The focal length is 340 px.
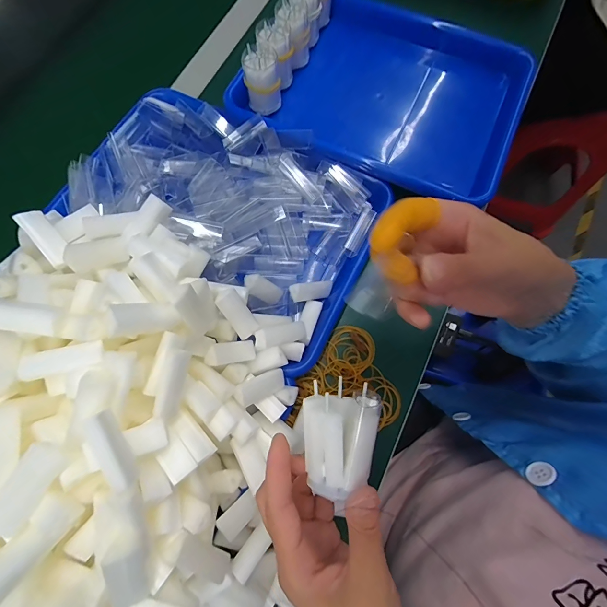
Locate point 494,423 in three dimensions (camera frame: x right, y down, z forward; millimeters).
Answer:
(202, 127, 357)

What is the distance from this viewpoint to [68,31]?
1.557m

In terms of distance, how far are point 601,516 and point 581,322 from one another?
0.130 meters

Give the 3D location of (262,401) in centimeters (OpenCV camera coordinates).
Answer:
(-3.5, 8.5, 29.3)

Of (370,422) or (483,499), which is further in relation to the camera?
(483,499)

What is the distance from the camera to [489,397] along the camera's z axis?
45.6 cm

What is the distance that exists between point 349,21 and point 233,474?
1.951ft

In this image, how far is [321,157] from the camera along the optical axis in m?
0.387

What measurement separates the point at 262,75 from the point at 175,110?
11.5 centimetres

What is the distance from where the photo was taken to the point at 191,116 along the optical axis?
0.407 metres

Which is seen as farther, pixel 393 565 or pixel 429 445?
pixel 429 445

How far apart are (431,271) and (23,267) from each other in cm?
29.0

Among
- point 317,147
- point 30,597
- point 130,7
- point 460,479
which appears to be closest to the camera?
point 30,597

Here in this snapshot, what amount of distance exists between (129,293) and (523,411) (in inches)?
16.14

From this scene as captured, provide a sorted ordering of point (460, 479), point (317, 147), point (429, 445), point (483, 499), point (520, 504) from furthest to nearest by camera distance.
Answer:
point (429, 445) → point (317, 147) → point (460, 479) → point (483, 499) → point (520, 504)

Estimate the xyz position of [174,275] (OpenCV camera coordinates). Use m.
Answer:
(-0.103, -0.022, 0.270)

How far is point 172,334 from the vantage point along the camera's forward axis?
9.69 inches

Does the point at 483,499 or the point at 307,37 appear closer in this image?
the point at 483,499

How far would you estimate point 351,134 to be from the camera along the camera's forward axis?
61.0 cm

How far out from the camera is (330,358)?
350 millimetres

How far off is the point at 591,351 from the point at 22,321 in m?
0.414

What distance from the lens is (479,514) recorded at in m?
0.274

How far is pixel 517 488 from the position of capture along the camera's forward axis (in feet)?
0.856
